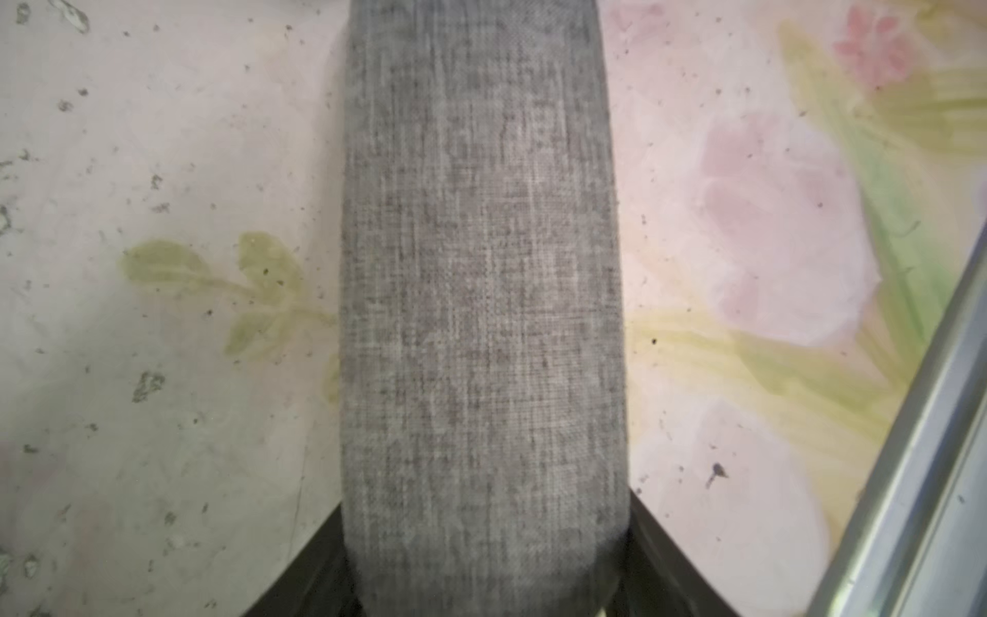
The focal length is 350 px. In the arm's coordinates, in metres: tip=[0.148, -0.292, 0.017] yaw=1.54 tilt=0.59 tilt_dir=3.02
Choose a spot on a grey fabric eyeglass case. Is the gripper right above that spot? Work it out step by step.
Grey fabric eyeglass case: pixel (485, 431)
Spot straight below the gripper: (486, 484)
Gap right in the image: about -0.003 m
Gap up in the image: about 0.024 m
Image right, in the arm's axes = (cos(yaw), sin(yaw)) = (cos(1.54), sin(1.54)) = (0.031, 1.000)
Image up, in the arm's axes = (-sin(yaw), cos(yaw)) = (-1.000, 0.031)
Move = gap right * image right + gap up * image up = -0.003 * (0.031, 1.000) + 0.024 * (-1.000, 0.031) = (-0.024, -0.002) m
Goal = tip + move = (0.148, -0.292) + (-0.024, -0.002) = (0.124, -0.294) m
Distance to move = sqrt((-0.024)^2 + (-0.002)^2) = 0.024 m
Lined up (within 0.02 m)? 0.024 >= 0.02, so no
